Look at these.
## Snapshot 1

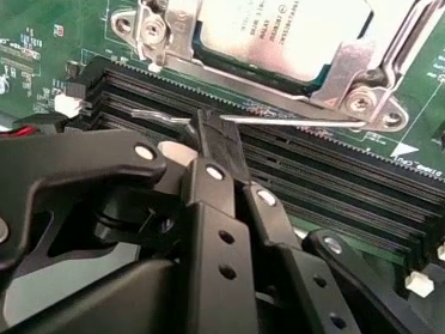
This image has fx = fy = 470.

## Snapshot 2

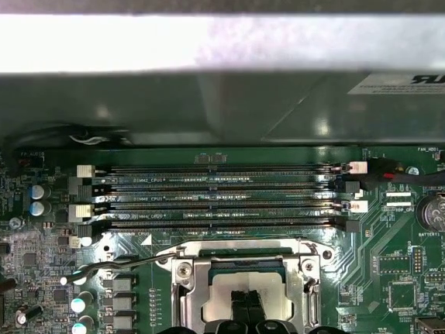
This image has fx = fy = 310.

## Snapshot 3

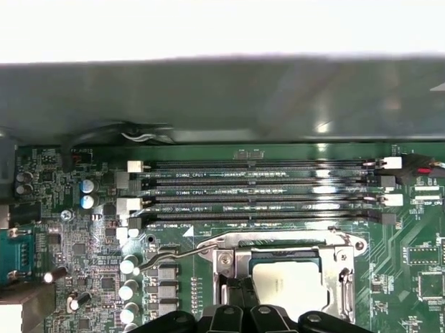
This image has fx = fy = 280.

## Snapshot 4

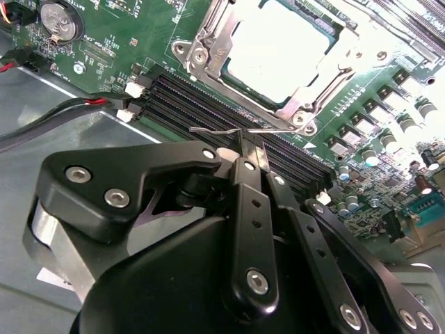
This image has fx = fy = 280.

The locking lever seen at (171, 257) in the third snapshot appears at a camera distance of seventeen centimetres.
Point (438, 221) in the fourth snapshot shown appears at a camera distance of nineteen centimetres.
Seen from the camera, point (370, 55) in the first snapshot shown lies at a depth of fourteen centimetres.
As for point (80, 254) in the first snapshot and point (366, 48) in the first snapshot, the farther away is point (366, 48) in the first snapshot.
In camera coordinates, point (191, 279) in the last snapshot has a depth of six centimetres.
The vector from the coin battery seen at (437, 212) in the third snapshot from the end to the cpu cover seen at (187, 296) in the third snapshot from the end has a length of fifteen centimetres.
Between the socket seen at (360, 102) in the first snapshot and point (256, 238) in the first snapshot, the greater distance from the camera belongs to the socket seen at (360, 102) in the first snapshot.
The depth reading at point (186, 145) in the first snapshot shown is fifteen centimetres.
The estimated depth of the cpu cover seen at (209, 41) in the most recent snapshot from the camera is fifteen centimetres.
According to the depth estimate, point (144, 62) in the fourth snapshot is seventeen centimetres from the camera.
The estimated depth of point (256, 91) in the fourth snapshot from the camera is sixteen centimetres.
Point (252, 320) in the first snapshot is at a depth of eight centimetres.
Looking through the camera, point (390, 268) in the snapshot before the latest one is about seventeen centimetres away.
